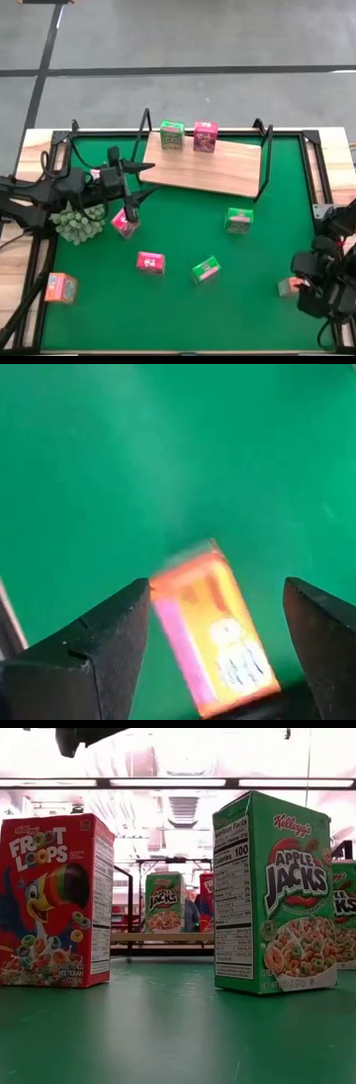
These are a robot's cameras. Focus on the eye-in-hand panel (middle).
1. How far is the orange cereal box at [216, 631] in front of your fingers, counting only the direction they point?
3.1 cm
